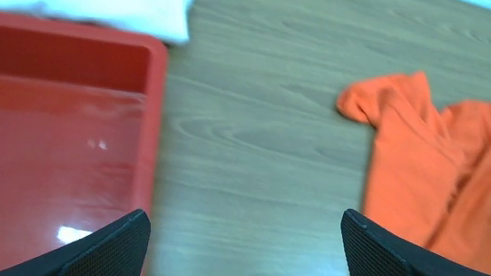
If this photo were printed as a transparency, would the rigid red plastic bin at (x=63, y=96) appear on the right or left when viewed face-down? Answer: Right
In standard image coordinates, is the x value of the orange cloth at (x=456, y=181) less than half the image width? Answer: No
